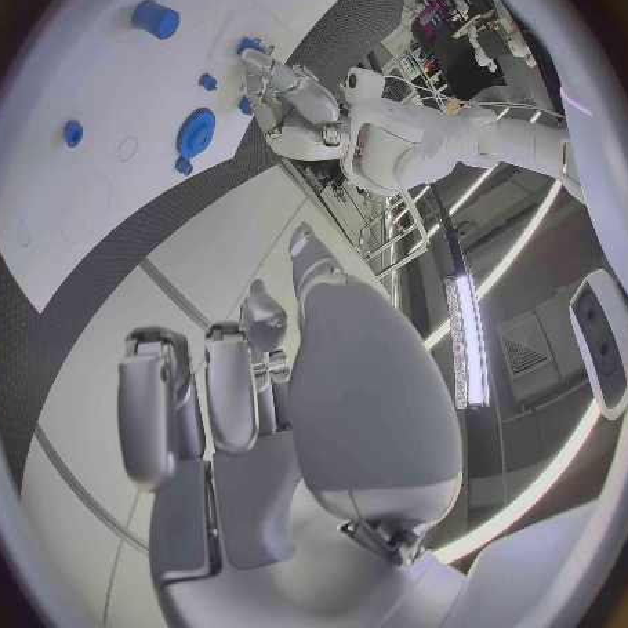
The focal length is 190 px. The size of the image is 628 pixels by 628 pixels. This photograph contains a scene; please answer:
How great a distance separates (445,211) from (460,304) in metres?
0.299

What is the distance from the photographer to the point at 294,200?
50.95 inches

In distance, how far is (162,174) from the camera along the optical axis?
0.174 meters

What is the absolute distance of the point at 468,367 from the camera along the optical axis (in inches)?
18.81

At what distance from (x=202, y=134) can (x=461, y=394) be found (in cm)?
78.2

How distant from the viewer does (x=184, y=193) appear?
0.874 ft

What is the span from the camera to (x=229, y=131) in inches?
9.69

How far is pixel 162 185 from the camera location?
19.0 centimetres

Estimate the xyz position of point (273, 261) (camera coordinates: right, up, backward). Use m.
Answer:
(-0.290, 0.306, -1.329)

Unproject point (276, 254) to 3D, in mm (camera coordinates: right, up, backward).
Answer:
(-271, 348, -1331)

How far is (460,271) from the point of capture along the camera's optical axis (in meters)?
0.560

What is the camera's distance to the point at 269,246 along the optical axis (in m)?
1.270

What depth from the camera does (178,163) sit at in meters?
0.186

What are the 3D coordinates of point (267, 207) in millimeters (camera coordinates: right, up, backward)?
(-306, 563, -1142)
